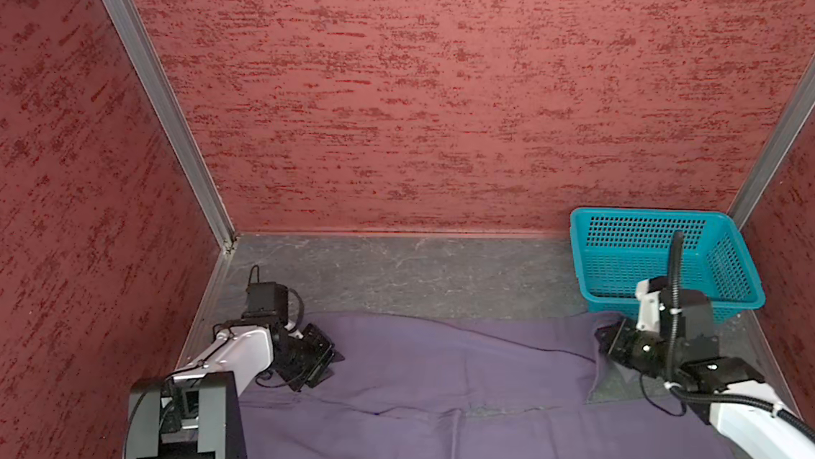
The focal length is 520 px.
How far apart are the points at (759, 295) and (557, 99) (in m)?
0.54
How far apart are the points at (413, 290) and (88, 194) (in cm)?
59.9
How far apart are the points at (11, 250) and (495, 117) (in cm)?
79.0
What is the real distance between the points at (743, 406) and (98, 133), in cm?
98.5
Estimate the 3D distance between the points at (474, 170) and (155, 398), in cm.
79.7
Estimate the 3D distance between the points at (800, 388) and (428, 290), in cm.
76.5
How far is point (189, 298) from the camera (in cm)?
112.6
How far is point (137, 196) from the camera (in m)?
0.94
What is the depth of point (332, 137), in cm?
106.1
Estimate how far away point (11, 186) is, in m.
0.66
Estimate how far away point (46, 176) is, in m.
0.72
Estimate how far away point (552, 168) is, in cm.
112.4
